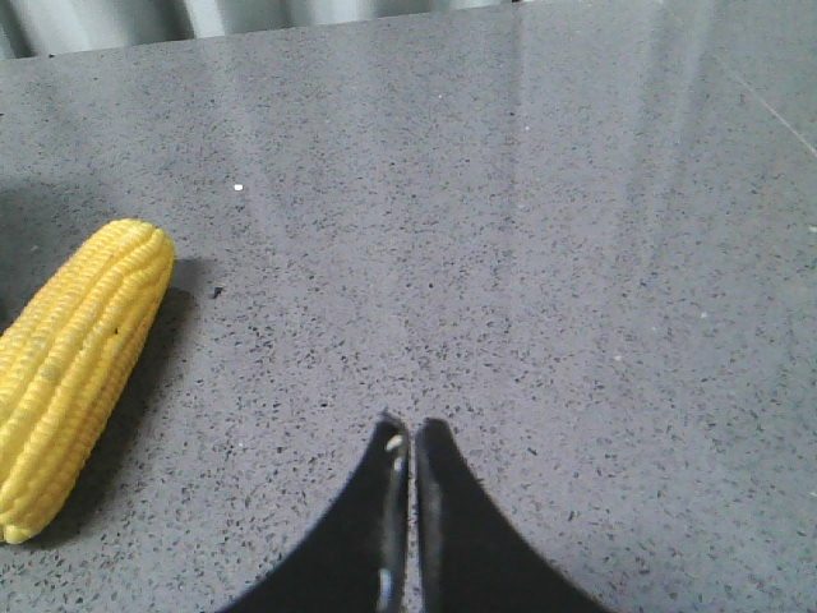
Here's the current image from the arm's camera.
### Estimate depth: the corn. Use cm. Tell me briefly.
Close to 24.4 centimeters.

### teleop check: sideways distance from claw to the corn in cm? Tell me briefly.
About 13.2 centimeters to the left.

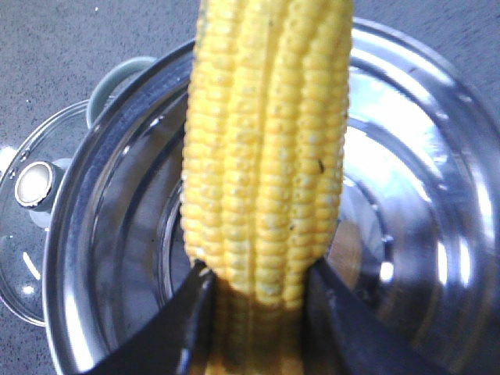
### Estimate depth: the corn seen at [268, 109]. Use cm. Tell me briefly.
Close to 9.1 centimeters.

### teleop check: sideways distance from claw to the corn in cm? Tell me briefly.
About 0.3 centimeters to the right.

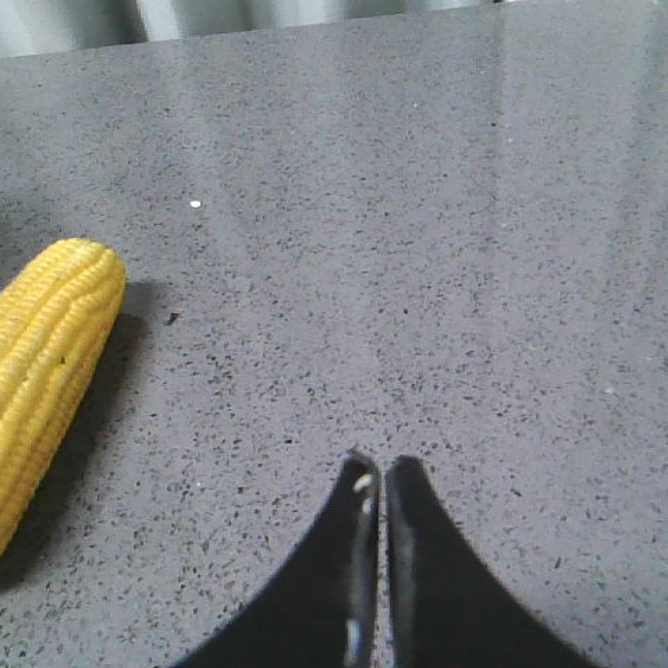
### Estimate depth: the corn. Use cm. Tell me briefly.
Close to 24.4 centimeters.

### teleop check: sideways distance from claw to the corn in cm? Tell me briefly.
About 13.1 centimeters to the left.

